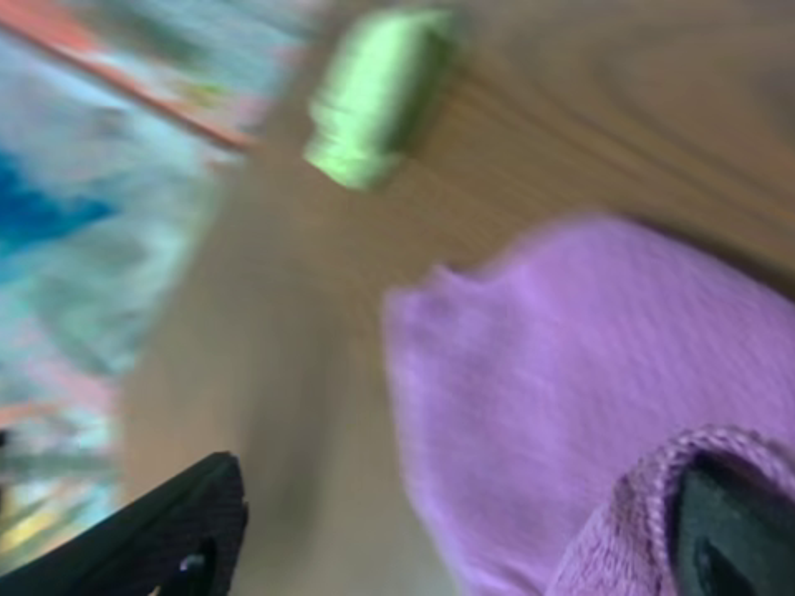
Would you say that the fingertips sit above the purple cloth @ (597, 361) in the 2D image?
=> no
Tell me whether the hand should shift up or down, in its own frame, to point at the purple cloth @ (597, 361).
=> down
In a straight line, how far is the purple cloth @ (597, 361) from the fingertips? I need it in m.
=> 0.159m
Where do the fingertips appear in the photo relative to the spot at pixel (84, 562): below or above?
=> above
